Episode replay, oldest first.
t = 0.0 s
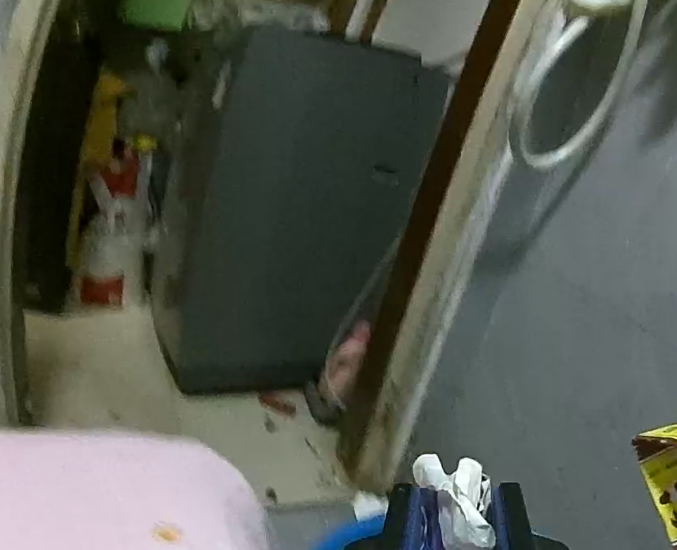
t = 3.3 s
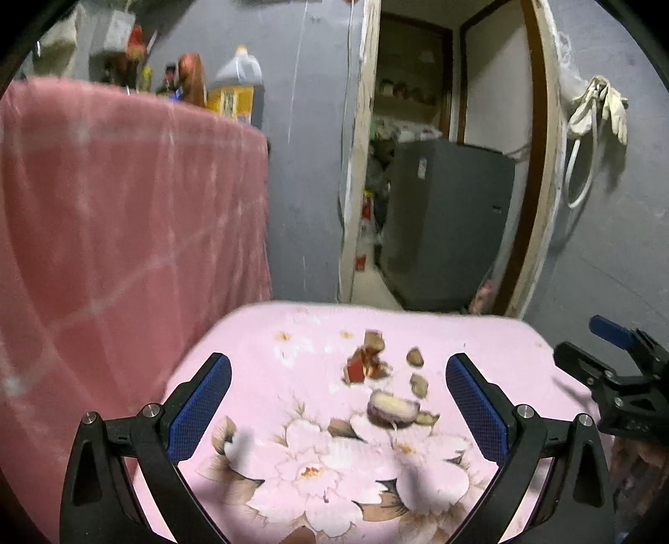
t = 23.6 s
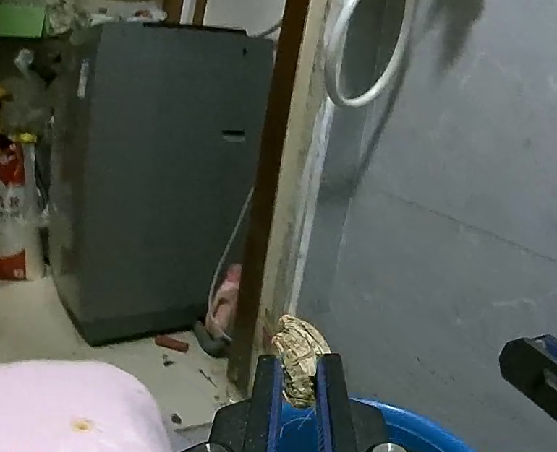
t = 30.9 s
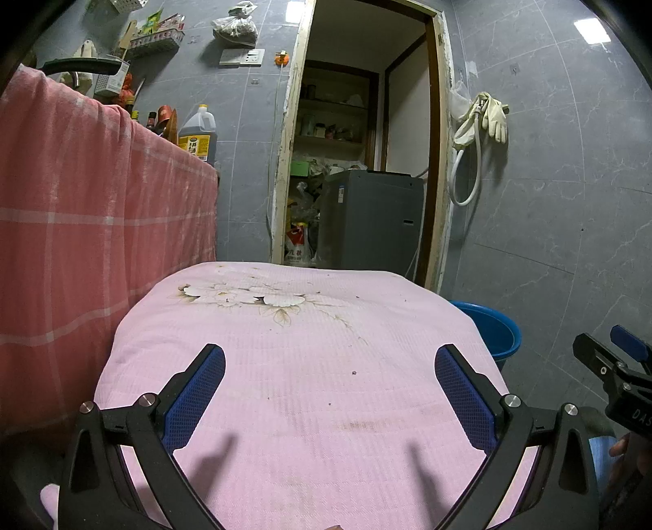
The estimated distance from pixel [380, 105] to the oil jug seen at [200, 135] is 74.1 in.
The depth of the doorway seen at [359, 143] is 81.0 in.
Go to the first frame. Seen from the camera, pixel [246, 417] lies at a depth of 45.1 in.
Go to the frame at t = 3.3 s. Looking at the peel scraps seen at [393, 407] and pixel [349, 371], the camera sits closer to the peel scraps seen at [393, 407].
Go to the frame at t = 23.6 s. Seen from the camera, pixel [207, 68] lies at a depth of 42.3 in.
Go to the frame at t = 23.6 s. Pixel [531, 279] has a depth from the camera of 23.2 in.
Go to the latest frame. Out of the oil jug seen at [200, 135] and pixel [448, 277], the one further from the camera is pixel [448, 277].
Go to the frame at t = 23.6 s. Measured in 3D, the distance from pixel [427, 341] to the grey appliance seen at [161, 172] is 29.1 in.
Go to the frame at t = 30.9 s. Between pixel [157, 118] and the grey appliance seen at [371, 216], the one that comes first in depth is pixel [157, 118].
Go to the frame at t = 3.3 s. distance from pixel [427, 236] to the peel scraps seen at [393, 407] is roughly 39.6 in
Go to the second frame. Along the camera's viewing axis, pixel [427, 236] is 42.3 in out.
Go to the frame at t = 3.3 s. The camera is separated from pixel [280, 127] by 21.5 in.
